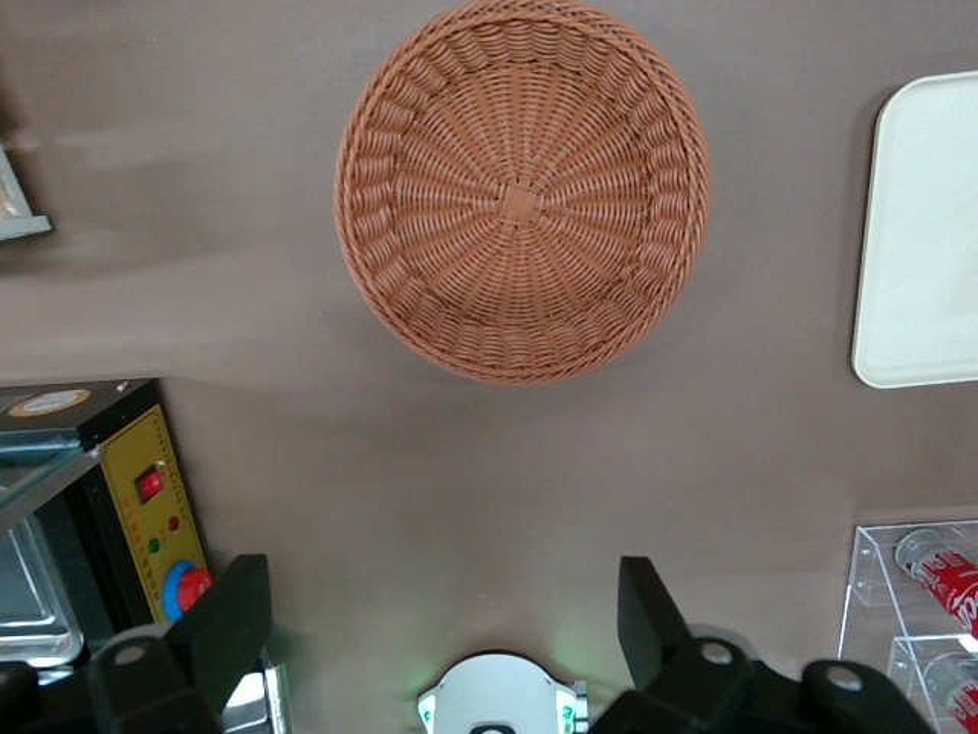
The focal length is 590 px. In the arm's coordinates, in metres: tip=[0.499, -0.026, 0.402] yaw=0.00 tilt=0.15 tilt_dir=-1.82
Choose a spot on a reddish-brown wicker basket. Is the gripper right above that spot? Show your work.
Reddish-brown wicker basket: pixel (524, 172)
Where the gripper would land: (492, 298)
Offset right in the picture ≈ 0.029 m
Offset up in the picture ≈ 0.108 m
Picture right, in the arm's axes = (cos(yaw), sin(yaw)) = (cos(0.00), sin(0.00)) = (1.000, 0.000)
Picture up, in the arm's axes = (-sin(yaw), cos(yaw)) = (0.000, 1.000)
Move = offset right · picture right + offset up · picture up = 0.029 · (1.000, 0.000) + 0.108 · (0.000, 1.000) = (0.029, 0.108) m
New position = tip + move = (0.499, -0.026) + (0.029, 0.108) = (0.528, 0.082) m
Distance to move = √(0.029² + 0.108²) = 0.112 m
Lined up (within 0.02 m)? 0.112 ≥ 0.02, so no
